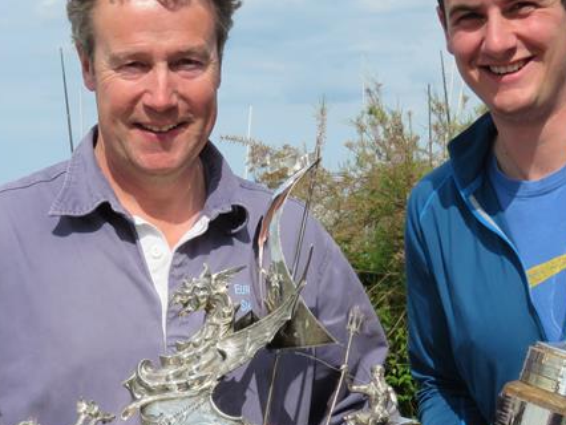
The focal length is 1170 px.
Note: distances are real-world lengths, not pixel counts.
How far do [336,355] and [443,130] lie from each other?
424 cm

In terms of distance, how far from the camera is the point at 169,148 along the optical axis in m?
2.76

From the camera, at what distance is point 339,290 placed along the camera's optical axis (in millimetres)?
3043

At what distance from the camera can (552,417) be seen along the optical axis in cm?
247

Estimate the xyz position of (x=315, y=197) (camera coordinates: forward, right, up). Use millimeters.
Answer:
(6931, 193, 90)

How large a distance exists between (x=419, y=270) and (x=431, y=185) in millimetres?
235

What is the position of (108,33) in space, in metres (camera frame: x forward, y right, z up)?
(2.74, -0.40, 0.41)

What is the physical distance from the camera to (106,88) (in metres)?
2.76

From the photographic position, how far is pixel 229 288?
2853mm

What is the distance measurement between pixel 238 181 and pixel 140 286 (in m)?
0.43

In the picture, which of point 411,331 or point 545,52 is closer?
point 545,52

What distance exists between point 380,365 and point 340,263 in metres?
0.33

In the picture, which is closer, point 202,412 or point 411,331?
point 202,412

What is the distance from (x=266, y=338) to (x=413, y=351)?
69 centimetres

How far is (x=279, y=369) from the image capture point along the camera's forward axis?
290 cm

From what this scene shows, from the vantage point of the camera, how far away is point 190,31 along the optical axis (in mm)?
2736

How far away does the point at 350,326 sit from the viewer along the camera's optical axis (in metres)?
2.90

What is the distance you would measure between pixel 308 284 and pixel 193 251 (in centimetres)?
32

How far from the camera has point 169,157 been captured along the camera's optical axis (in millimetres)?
2757

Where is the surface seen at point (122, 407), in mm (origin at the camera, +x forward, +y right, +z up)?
(2689, -364, -444)
